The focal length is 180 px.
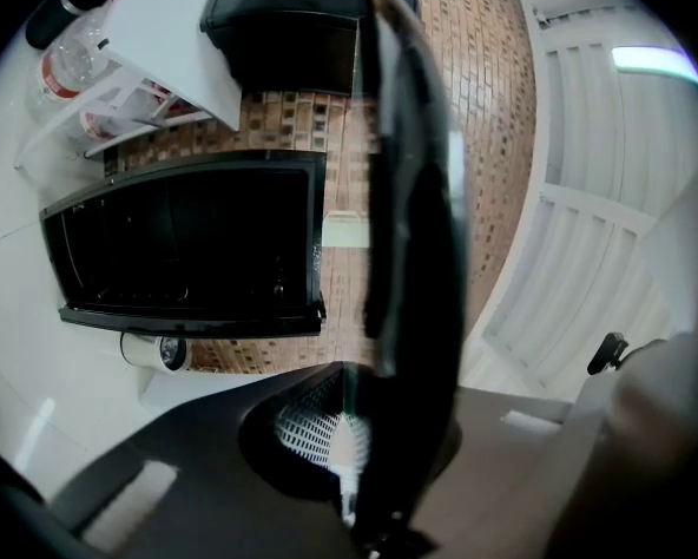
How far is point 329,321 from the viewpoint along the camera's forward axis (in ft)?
3.264

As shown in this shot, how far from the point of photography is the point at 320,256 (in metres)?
0.390

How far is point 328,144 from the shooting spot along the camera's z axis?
1.935ft

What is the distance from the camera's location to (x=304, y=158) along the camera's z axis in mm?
291

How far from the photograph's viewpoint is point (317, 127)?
1.804ft

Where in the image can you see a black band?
(415,219)

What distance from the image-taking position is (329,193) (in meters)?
0.683

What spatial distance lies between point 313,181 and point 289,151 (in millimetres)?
71

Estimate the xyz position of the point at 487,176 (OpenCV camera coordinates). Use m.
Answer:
(0.786, -0.582, 0.783)

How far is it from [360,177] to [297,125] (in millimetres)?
319

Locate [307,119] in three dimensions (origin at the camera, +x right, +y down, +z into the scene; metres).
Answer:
(-0.151, -0.602, 0.525)

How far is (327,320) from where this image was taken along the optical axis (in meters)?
0.986

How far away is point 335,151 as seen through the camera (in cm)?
60.8

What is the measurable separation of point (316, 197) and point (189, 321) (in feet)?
1.433

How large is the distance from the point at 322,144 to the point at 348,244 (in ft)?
1.391
